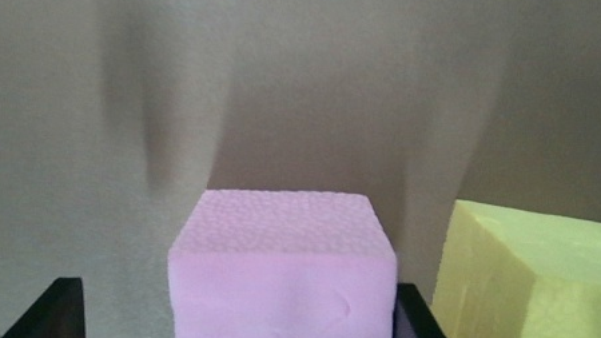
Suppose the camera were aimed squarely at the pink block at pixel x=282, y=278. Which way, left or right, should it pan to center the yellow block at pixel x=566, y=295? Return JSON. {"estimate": "right"}
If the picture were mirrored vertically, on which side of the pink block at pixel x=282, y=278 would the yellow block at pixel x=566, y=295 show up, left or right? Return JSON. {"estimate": "right"}
